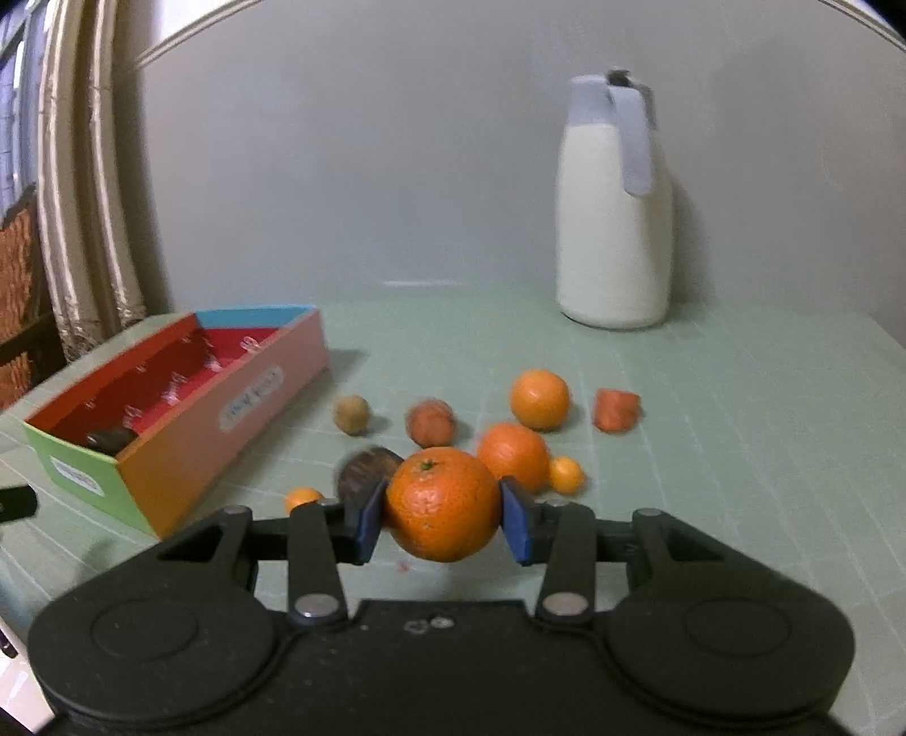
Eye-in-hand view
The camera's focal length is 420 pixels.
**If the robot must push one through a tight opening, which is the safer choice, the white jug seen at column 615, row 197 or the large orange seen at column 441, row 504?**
The large orange

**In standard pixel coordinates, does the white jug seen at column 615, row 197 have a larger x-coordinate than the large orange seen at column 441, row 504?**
Yes

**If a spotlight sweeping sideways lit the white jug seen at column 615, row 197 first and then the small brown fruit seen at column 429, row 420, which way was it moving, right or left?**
Left

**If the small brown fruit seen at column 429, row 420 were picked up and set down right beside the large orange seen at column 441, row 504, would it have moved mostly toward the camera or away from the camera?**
Toward the camera

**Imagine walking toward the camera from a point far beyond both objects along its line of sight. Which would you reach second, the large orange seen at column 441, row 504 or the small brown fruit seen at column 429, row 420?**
The large orange

